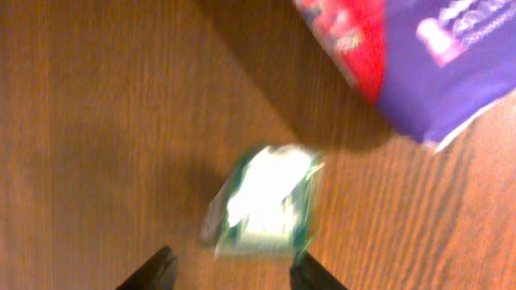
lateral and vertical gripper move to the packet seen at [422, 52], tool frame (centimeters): 7 right, 6 up
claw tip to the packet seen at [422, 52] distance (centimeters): 10
